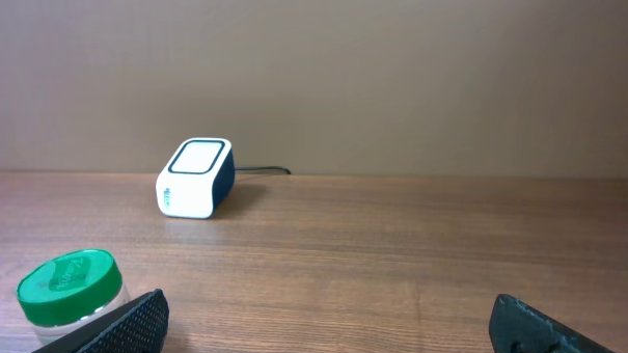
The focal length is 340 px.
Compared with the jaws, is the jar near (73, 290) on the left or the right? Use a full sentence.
Relative to the end effector, the jar near (73, 290) falls on the left.
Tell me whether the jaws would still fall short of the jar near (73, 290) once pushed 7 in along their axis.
No
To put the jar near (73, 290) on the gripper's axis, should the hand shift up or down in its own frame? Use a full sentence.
In gripper coordinates, pointing straight at the jar near (73, 290) requires the gripper to move down.
